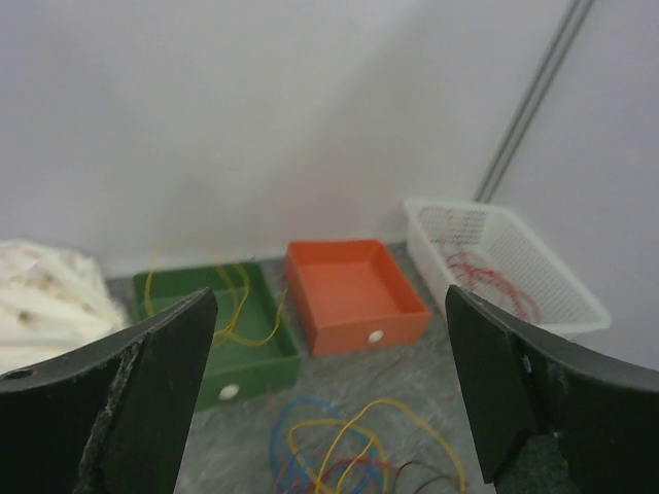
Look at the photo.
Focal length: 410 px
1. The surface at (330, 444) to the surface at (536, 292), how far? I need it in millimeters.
508 millimetres
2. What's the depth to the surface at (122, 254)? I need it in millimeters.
635 millimetres
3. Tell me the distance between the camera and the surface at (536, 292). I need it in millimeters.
770 millimetres
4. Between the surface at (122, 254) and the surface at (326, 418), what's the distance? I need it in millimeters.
406 millimetres
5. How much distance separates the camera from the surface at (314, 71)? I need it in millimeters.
580 millimetres
